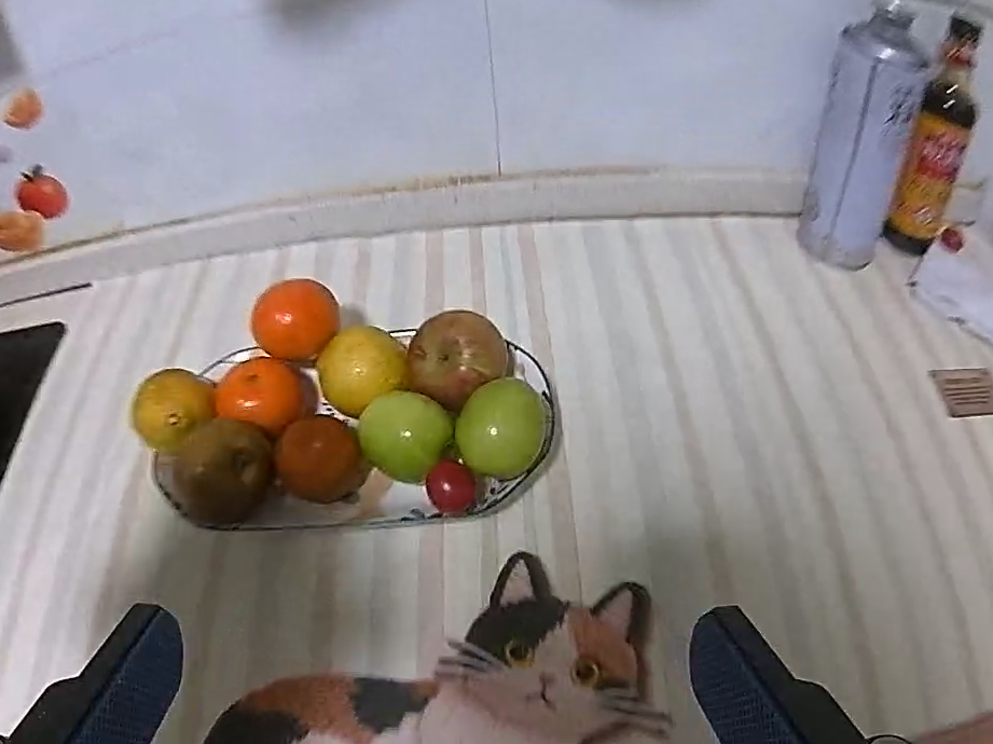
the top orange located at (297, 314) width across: 6.2 cm
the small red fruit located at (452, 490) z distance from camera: 37.9 cm
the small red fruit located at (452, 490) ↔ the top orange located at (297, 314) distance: 16.7 cm
